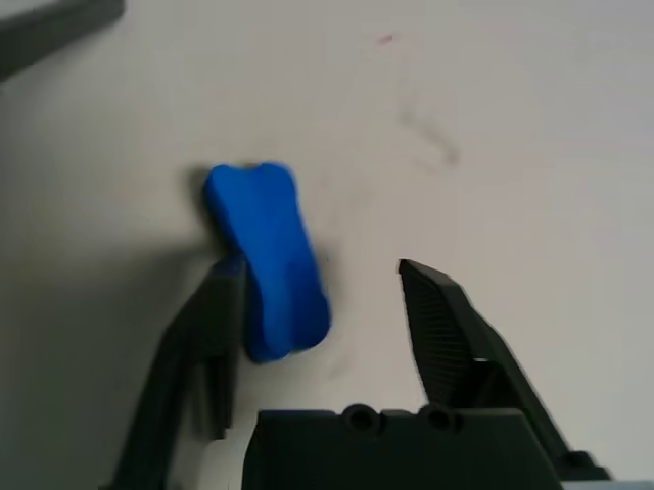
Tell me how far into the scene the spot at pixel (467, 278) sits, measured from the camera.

19.7 cm

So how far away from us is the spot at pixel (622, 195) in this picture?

24.1 cm

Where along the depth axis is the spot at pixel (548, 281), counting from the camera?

21.4 cm

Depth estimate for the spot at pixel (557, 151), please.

23.0 cm

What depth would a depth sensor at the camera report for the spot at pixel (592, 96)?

24.6 cm

